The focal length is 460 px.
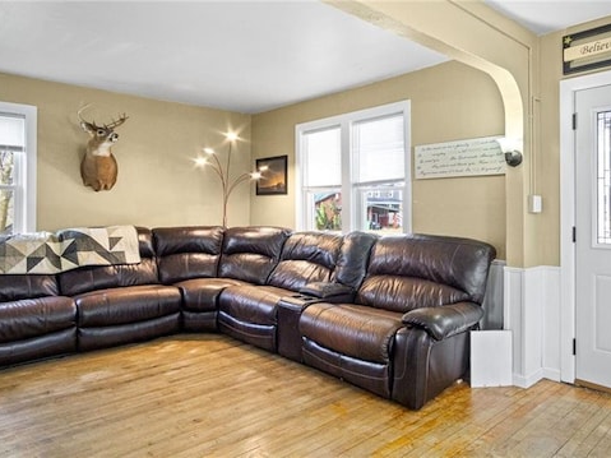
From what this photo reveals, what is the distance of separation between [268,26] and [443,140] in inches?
67.2

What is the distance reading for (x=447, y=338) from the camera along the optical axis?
117 inches

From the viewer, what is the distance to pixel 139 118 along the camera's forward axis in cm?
535

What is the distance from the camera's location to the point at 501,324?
344 centimetres

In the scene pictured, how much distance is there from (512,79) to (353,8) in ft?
4.85

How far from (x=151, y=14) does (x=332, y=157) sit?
2.45 metres

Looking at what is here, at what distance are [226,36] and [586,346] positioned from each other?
3.39m

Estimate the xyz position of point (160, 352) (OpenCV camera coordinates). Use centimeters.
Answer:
(-125, 107, 411)

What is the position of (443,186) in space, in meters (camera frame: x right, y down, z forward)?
(1.18, -0.36, 3.89)

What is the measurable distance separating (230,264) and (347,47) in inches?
107

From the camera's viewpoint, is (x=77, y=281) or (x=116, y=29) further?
(x=77, y=281)

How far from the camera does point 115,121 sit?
205 inches

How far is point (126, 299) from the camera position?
14.1 ft

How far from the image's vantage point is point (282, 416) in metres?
2.79

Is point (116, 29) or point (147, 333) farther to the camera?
point (147, 333)

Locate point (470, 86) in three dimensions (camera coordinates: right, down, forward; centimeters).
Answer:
(134, -116, 366)

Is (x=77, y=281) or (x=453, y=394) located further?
(x=77, y=281)

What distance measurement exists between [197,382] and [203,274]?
194cm

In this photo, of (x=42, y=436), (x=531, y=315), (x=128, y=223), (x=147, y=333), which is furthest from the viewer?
(x=128, y=223)

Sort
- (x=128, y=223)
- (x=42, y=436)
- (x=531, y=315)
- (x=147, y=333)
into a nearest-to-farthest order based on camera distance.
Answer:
(x=42, y=436) → (x=531, y=315) → (x=147, y=333) → (x=128, y=223)

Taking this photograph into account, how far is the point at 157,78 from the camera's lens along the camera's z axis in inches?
181

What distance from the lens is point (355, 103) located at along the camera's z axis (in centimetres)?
470

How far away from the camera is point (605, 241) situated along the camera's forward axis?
9.86ft
